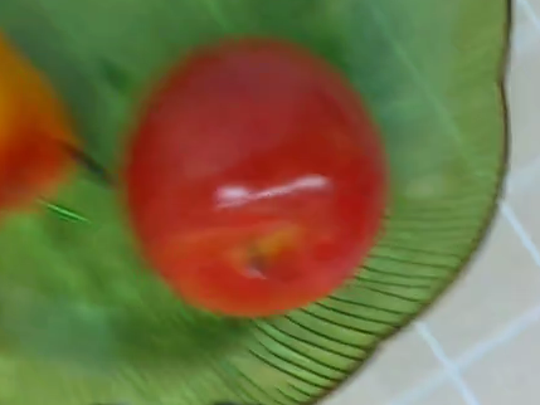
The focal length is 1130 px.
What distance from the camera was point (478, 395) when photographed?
389mm

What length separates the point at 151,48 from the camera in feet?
1.222

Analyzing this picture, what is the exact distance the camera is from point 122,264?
1.176ft

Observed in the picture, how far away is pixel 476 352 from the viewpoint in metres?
0.392

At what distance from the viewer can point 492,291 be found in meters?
0.397

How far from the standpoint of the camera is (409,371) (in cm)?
38.5

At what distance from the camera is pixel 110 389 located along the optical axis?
35.0 cm

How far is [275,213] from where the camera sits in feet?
0.981
